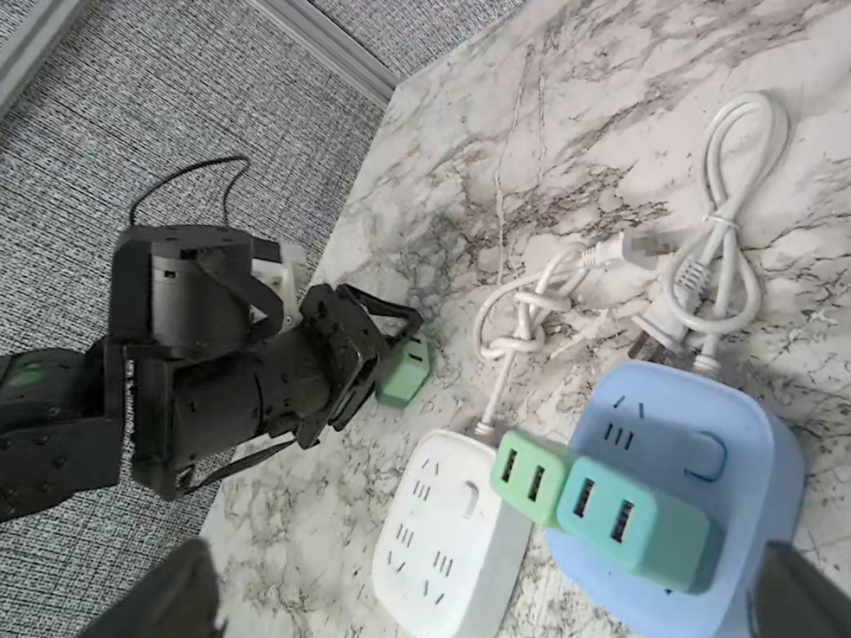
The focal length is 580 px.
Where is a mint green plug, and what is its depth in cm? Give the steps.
Location: (643, 527)
Endpoints: (562, 493), (710, 560)
Size in the image = √((710 − 562)² + (560 − 493)²) = 162 px
Real size ≈ 5.7 cm
Depth = focal length × real size ÷ size in the image = 580 × 5.7 ÷ 162 = 20.4 cm
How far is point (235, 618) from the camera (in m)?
0.533
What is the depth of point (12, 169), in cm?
66.6
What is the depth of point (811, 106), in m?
0.320
